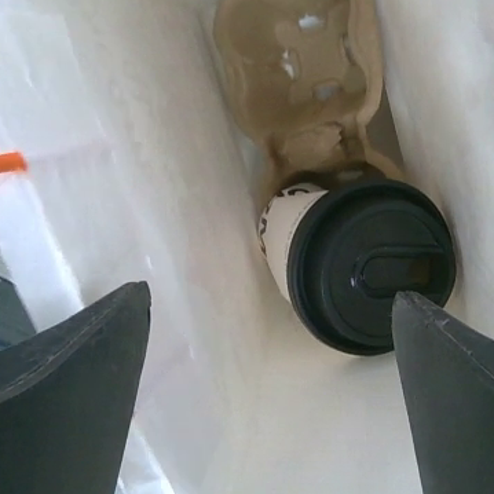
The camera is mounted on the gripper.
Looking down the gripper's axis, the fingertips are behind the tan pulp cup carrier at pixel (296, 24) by 23.3 centimetres.
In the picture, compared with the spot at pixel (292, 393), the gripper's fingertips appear higher.
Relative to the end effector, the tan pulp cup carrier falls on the right.
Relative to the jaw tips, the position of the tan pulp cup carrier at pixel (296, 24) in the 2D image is higher.
